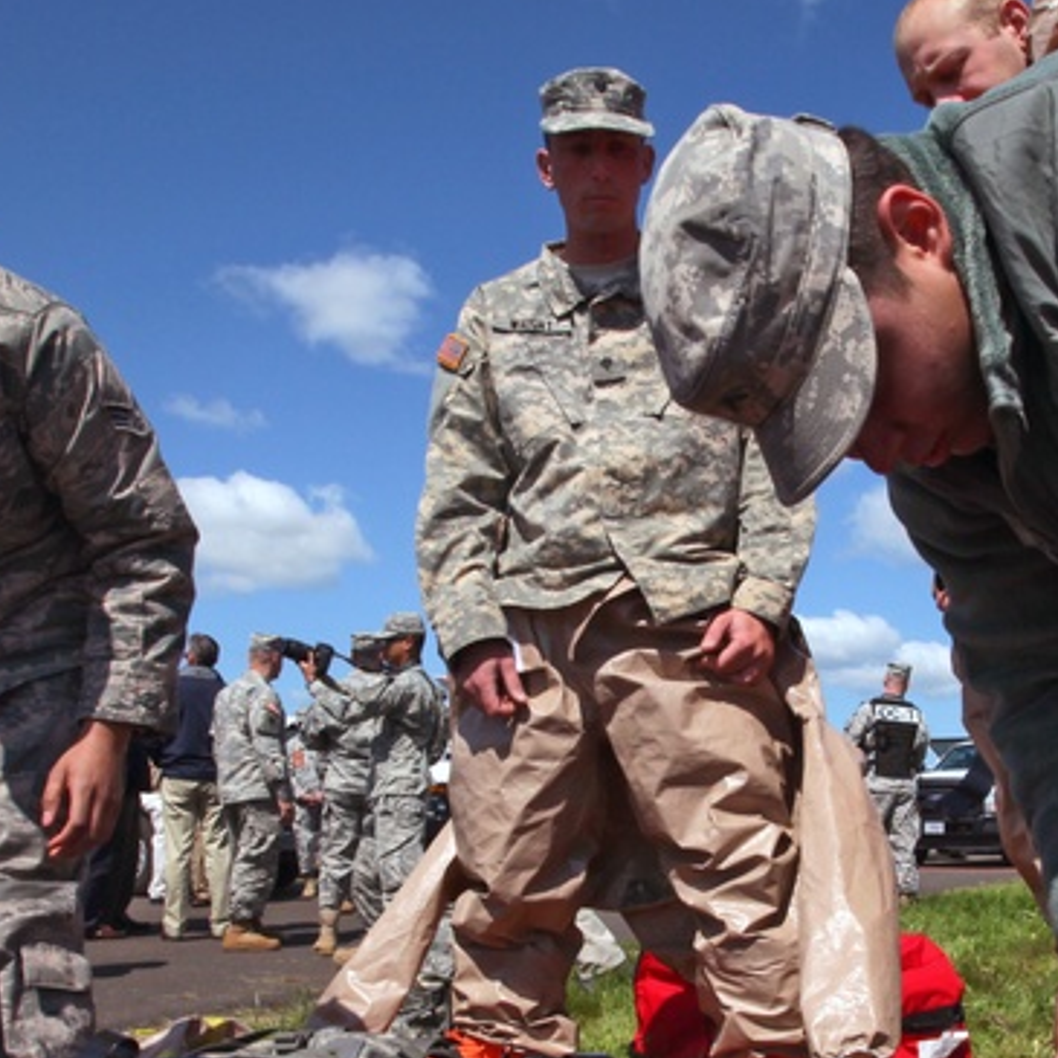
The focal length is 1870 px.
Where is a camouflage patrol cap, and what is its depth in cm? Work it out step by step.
Pixel: (760, 288)
Edge pixels: (726, 105), (801, 497)
Span in the image = √((801 - 726)² + (497 - 105)²) = 399 px
True span ≈ 26.4 cm
Depth = focal length · true span / span in the image = 1870 · 26.4 / 399 = 123.7 cm
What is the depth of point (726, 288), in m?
1.224
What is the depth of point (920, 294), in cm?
128.9
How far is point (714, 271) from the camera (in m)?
1.229
